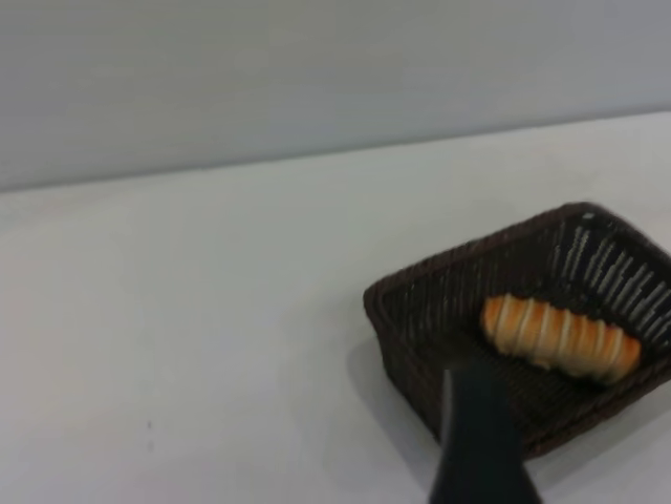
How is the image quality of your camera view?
The picture is somewhat soft, and the dark part at the bottom edge is blurry.
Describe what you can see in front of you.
A dark woven basket with a striped, golden-brown bread roll inside sits on a white surface, with a dark, blurry gripper part at the bottom edge.
which of the surface at [637, 65] and the basket at [404, 368] does the camera see from farther away
The surface at [637, 65]
More than 17 inches between the camera and the surface at [572, 308]? (Y/N)
Y
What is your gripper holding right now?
Nothing that can be seen
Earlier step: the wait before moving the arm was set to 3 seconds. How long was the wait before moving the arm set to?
The wait was set to 3 seconds.
